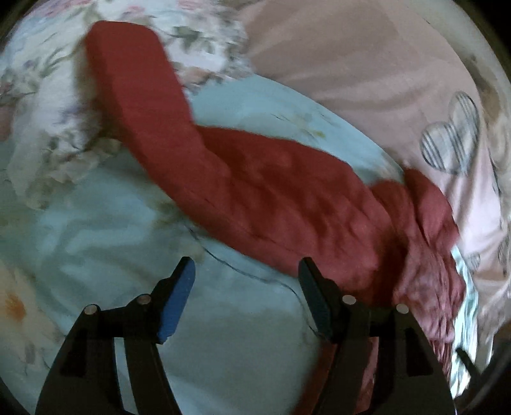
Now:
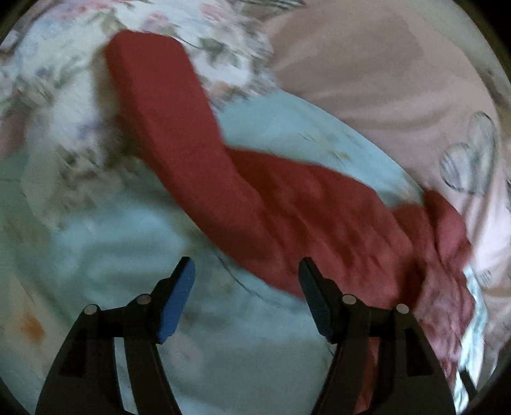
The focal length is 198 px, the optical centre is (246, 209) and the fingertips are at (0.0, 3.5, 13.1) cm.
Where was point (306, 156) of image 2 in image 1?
[278, 133]
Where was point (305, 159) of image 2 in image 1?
[277, 136]
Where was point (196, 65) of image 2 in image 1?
[170, 52]
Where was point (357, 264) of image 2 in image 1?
[331, 234]
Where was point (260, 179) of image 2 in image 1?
[229, 153]
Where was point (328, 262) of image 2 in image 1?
[299, 231]
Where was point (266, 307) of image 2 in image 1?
[239, 278]
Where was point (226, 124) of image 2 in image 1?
[199, 106]
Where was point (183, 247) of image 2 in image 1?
[155, 218]
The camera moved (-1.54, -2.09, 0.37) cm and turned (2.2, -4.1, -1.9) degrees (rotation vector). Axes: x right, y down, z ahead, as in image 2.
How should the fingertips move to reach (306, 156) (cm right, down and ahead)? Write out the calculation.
In image 1: (278, 133)
Lens distortion: too large to triangulate
Depth: about 26.7 cm
Right of the camera: about 8.6 cm
Down from the camera: about -7.6 cm
From the fingertips = (right, down, depth) - fingertips = (8.6, -7.6, 26.7) - (0.0, 3.5, 13.1) = (8.6, -11.1, 13.6) cm
If I closed now, would that point be between the fingertips? no
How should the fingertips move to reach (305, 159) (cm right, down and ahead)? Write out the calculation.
In image 1: (277, 136)
Lens distortion: too large to triangulate
Depth: about 26.4 cm
Right of the camera: about 8.3 cm
Down from the camera: about -7.0 cm
From the fingertips = (right, down, depth) - fingertips = (8.3, -7.0, 26.4) - (0.0, 3.5, 13.1) = (8.3, -10.5, 13.3) cm
If I closed now, would that point be between the fingertips? no
